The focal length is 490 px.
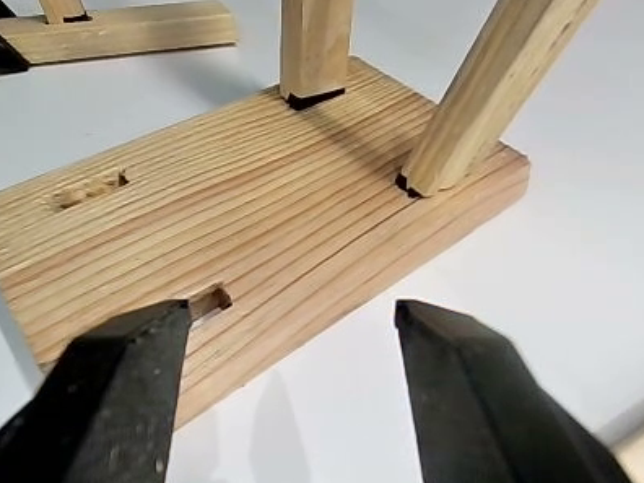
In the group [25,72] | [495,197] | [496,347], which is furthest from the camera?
[25,72]

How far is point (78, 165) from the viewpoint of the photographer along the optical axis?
0.214 meters

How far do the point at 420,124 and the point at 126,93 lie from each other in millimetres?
168

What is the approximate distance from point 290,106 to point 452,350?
0.647 feet

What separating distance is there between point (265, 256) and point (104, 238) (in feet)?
0.203

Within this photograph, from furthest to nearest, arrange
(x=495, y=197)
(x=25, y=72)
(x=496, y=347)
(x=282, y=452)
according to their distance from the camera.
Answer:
1. (x=25, y=72)
2. (x=495, y=197)
3. (x=282, y=452)
4. (x=496, y=347)

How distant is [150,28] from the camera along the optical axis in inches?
12.35

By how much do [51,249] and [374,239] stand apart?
120 millimetres

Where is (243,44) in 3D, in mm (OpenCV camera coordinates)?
(-50, -124, 326)

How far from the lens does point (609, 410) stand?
0.536 ft

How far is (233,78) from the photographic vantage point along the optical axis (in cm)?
30.1

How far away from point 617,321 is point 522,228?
0.054 metres

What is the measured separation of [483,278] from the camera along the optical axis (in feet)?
0.665

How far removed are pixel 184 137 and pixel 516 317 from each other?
0.534 ft

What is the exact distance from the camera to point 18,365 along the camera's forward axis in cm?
17.1

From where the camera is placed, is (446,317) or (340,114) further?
(340,114)

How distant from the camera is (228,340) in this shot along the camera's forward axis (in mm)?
160

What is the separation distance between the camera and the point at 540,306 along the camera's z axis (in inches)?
7.61

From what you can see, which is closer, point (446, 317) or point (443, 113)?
point (446, 317)

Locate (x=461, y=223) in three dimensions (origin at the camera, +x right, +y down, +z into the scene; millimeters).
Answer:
(59, -7, 211)

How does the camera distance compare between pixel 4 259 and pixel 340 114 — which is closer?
pixel 4 259

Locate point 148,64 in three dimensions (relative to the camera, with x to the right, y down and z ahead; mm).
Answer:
(-105, -107, 309)

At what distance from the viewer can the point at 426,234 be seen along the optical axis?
200 millimetres
